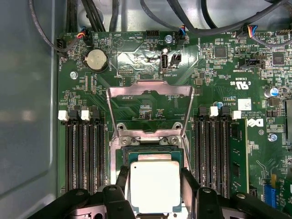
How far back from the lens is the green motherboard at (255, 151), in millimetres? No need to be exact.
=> 178
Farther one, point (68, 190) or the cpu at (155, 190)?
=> point (68, 190)
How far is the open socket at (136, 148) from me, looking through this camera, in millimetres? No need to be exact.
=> 162
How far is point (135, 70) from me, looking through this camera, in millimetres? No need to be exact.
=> 182
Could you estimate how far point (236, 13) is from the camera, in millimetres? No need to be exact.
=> 197
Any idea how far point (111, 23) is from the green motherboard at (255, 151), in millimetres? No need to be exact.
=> 202
